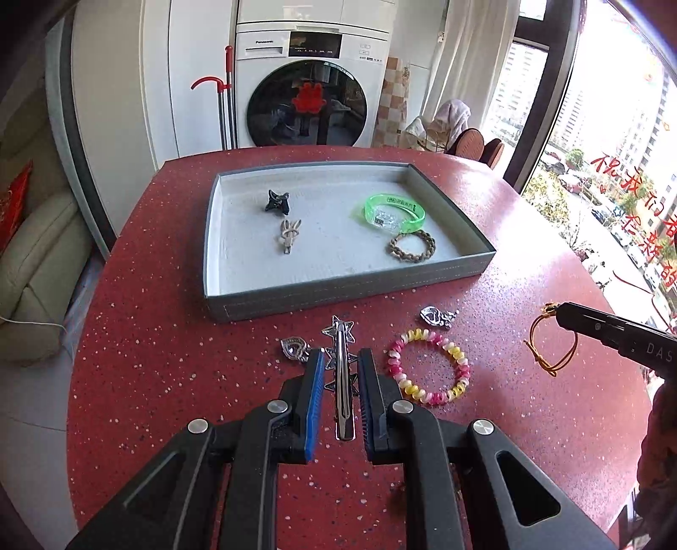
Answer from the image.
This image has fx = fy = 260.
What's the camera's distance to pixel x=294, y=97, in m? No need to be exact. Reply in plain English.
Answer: It's about 0.80 meters away.
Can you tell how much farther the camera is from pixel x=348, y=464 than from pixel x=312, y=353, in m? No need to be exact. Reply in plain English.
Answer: 0.03 meters more distance.
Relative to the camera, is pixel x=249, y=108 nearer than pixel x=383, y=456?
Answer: no
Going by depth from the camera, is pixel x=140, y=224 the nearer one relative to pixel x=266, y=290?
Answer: no
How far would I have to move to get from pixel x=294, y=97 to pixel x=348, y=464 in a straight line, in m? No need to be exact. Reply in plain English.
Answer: They're about 1.10 meters apart.
